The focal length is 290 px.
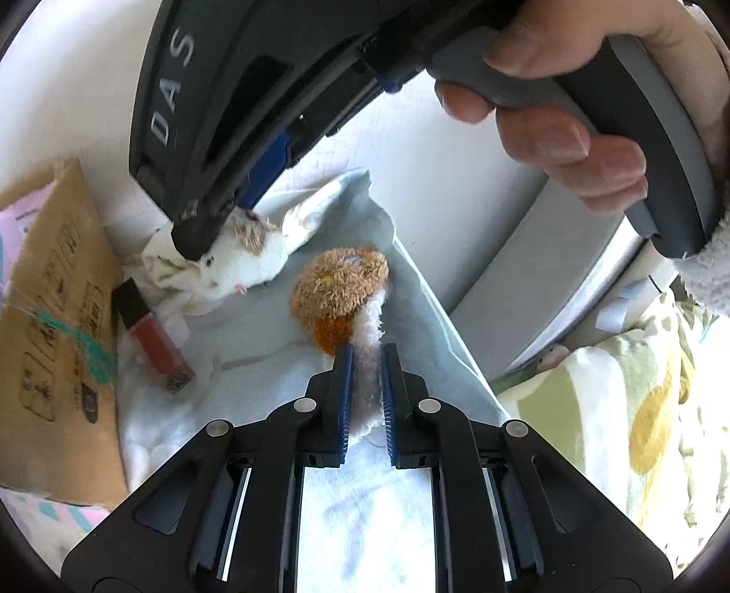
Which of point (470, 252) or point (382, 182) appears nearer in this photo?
point (382, 182)

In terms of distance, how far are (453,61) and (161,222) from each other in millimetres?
215

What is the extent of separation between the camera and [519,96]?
0.058 metres

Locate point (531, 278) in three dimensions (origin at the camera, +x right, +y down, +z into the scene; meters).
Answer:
(0.216, -0.024, 0.324)

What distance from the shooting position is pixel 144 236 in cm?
17.0

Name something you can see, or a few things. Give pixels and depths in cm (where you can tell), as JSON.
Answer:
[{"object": "white hamster toy", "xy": [243, 269]}, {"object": "pale cloth", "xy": [254, 339], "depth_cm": 18.2}, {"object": "brown mushroom toy", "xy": [340, 285]}]

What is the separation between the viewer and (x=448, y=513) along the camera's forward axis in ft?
0.143

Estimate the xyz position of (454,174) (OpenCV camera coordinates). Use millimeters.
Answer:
(105, -144, 302)

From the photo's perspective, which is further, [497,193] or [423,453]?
[497,193]

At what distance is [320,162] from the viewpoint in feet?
0.721

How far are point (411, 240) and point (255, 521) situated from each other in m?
0.344

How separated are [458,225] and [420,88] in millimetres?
208

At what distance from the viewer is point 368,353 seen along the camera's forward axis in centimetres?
12.1

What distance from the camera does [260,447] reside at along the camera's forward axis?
60mm

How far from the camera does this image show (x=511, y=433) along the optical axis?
0.065 meters

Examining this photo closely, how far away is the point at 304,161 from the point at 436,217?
0.193 m

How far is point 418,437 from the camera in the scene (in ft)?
0.233

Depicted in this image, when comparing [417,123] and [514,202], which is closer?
[417,123]
